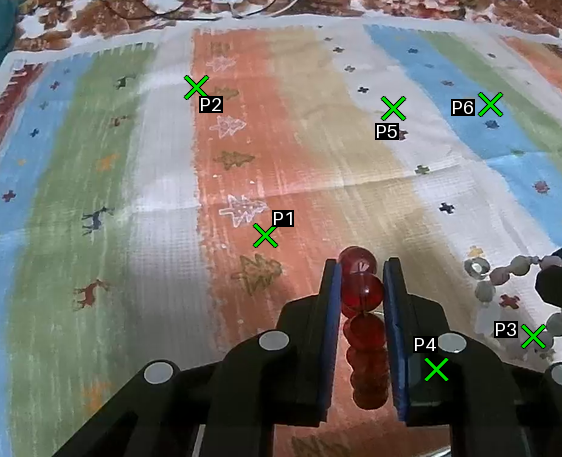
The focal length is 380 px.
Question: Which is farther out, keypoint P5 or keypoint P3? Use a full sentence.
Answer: Ranking keypoint P5 and keypoint P3 by depth, the farther comes out as keypoint P5.

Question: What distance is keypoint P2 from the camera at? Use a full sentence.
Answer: Keypoint P2 lies at roughly 0.470 metres from the camera.

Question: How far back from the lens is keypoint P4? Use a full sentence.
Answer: From the viewpoint of this photo, keypoint P4 is 0.071 metres away.

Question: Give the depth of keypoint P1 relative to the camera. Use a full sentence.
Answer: From the lens, keypoint P1 is about 0.321 metres away.

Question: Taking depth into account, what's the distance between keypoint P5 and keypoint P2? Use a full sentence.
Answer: Measured point to point, keypoint P5 and keypoint P2 are 0.264 metres apart.

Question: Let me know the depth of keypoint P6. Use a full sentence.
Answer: Keypoint P6 has a depth from the camera of 0.464 metres.

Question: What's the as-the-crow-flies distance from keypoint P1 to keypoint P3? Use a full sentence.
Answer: Taking depth into account, keypoint P1 and keypoint P3 are 0.240 metres apart.

